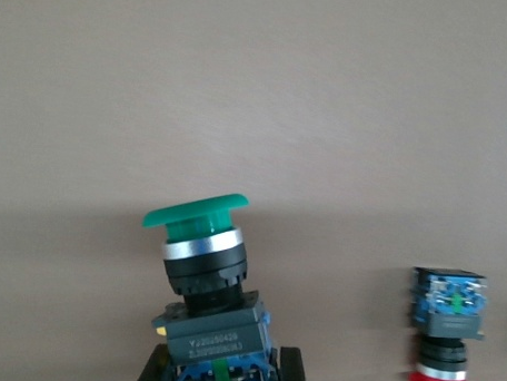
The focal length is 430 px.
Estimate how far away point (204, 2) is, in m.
0.262
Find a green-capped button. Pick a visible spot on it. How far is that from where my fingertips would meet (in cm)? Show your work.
Where the fingertips would meet: at (230, 372), depth ≈ 16.4 cm
Green-capped button: at (202, 218), depth ≈ 15.1 cm
Ahead = object depth - fingertip depth = 15.1 - 16.4 = -1.3 cm
Right of the fingertips ≈ -0.9 cm
Down from the fingertips ≈ -5.9 cm
Total distance = sqrt(ahead^2 + right^2 + down^2) = sqrt((-1.3)^2 + (-0.9)^2 + (-5.9)^2) = 6.1 cm
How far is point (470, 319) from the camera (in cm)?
26.3
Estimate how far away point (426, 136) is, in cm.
27.9
